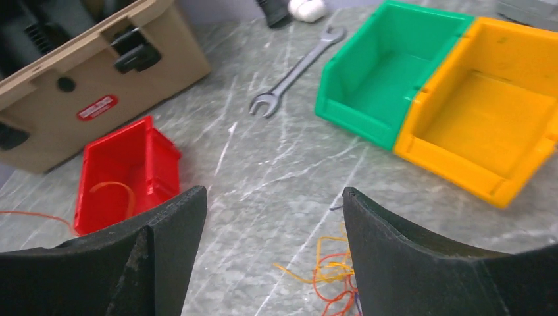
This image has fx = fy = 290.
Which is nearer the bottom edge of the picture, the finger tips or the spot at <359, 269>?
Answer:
the spot at <359, 269>
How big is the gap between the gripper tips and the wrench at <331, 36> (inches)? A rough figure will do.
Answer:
17
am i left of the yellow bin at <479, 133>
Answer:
yes
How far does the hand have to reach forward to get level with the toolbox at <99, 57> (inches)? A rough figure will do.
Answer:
12
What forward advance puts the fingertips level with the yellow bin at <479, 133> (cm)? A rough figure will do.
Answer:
16
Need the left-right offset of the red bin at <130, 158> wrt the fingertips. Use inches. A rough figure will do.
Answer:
left by 10
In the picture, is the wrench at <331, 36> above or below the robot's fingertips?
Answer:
above
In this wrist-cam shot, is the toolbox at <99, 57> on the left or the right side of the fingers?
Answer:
left
